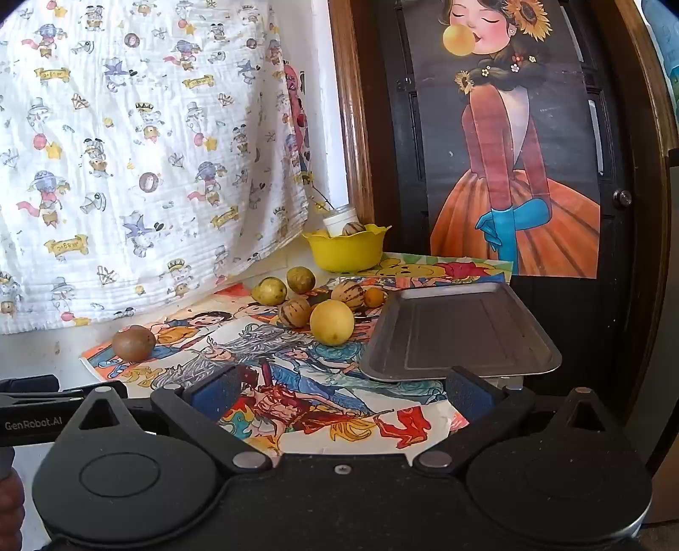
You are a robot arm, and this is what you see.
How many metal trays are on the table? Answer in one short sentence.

There is one metal tray on the table.

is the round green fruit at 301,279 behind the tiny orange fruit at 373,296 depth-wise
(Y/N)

Y

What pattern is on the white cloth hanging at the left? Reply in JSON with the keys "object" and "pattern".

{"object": "white hanging cloth", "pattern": "small colourful cartoon figures and shapes"}

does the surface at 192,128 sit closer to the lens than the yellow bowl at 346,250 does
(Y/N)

Y

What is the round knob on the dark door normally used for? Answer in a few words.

Opening and closing the door

